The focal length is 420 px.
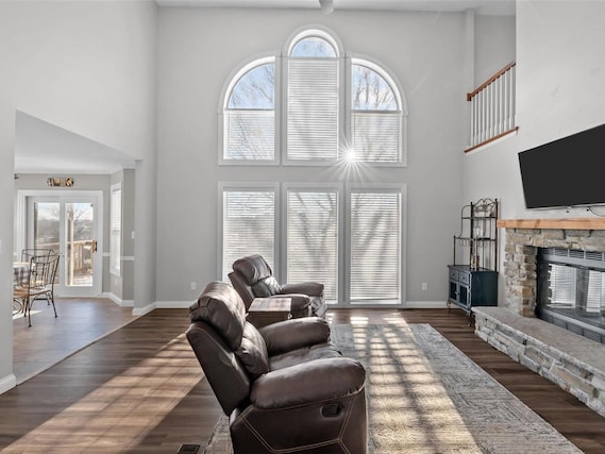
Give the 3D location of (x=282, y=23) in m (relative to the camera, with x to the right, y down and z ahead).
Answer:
(-0.32, -3.26, 6.72)

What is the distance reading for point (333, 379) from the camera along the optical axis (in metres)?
2.05

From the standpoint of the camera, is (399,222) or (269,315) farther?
(399,222)

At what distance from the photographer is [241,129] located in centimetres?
677

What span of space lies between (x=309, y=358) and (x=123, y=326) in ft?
12.2

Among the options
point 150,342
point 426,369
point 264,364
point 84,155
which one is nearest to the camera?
point 264,364

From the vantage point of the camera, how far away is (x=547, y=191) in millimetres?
4218

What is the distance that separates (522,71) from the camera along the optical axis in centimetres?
489

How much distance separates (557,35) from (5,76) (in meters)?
5.09

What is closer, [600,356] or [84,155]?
[600,356]

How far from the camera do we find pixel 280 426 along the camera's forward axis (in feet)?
6.63

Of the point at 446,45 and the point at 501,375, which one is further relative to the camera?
the point at 446,45

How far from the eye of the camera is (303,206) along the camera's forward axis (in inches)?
265

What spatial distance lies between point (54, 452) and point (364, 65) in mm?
6359

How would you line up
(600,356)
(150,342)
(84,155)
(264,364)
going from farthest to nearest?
(84,155), (150,342), (600,356), (264,364)

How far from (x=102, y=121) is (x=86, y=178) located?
3.36 metres

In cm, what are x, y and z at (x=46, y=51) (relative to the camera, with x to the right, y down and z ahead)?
(-235, -161, 389)

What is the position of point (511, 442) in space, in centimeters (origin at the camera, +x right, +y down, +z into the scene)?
(128, 132, 254)

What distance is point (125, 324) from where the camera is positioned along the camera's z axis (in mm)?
5613

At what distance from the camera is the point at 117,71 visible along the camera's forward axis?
211 inches

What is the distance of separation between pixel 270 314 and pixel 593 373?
95.0 inches

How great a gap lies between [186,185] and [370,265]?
10.5 ft

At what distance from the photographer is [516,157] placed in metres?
5.04
